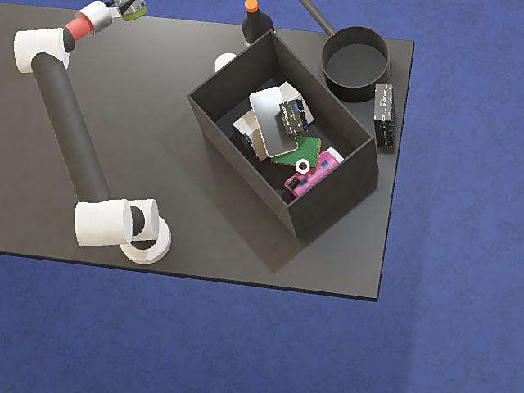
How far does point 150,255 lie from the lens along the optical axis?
10.980ft

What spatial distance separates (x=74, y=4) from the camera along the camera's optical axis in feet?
15.526

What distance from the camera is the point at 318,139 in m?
3.284

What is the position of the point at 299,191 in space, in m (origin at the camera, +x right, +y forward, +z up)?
(0.089, 3.299, 0.013)

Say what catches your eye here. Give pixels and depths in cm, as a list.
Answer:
- pot (352,59): 349.4 cm
- box (384,115): 325.5 cm

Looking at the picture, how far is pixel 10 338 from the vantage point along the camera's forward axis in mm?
4341

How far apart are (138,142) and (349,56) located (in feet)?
1.887

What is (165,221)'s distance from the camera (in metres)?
3.410

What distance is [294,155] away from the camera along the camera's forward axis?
329.2 cm

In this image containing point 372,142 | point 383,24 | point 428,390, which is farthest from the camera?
point 383,24

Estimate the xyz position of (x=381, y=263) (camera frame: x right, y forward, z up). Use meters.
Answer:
(0.287, 3.303, -0.159)

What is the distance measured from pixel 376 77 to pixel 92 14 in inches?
28.84

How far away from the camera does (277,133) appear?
3.285 metres

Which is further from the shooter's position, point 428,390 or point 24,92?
point 428,390

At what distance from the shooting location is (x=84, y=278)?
4379 millimetres

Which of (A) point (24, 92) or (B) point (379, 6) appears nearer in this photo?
(A) point (24, 92)

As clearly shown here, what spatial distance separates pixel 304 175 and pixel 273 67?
325 millimetres

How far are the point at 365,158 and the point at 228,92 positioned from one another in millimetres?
399
